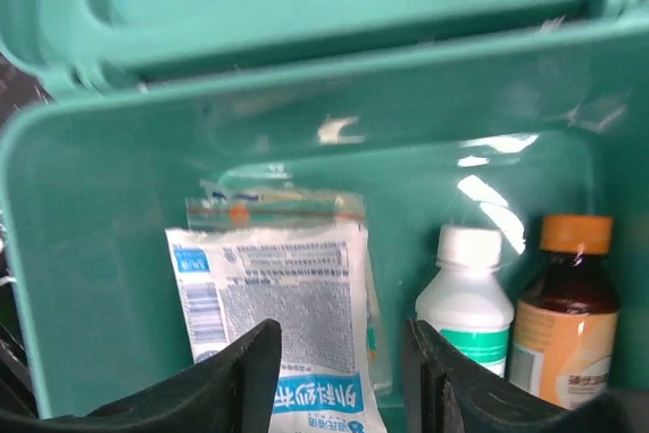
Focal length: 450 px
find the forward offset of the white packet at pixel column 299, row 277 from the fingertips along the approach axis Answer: 3.0 centimetres.
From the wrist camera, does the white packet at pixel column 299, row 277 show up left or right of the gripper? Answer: Left.
